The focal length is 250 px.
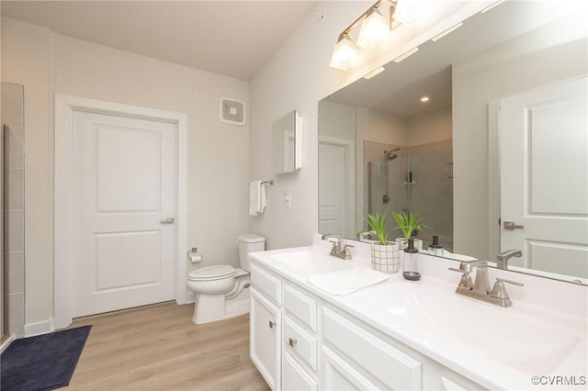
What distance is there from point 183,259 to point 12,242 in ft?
4.10

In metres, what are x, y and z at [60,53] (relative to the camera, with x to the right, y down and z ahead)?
(-2.01, -1.22, 2.15)

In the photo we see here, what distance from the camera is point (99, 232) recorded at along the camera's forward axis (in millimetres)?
2371

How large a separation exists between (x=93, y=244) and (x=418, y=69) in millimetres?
2932

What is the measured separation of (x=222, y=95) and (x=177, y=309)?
2.32 meters

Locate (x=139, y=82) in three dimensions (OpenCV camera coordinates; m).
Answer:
(-1.52, -1.12, 2.46)

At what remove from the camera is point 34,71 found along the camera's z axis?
1997 millimetres

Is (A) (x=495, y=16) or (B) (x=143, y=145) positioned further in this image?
(B) (x=143, y=145)

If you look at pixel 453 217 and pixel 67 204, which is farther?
pixel 67 204

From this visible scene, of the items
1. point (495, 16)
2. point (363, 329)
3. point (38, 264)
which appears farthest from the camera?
point (38, 264)

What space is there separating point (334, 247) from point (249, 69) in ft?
7.14

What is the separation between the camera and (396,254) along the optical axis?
1.17 metres

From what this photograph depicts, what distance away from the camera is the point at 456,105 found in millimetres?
1037

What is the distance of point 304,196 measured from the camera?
1.94 meters

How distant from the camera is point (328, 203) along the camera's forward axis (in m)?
1.72

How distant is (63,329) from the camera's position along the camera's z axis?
2.11 m

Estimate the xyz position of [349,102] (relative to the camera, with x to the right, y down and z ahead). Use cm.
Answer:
(34, -58, 155)

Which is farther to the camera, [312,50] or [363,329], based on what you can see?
[312,50]

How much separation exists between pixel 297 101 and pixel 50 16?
1.99 metres

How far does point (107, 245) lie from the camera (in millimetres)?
2396

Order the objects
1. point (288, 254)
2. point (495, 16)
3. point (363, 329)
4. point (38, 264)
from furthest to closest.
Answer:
point (38, 264)
point (288, 254)
point (495, 16)
point (363, 329)

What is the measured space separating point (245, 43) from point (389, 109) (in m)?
1.60

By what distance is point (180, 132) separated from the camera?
261 cm
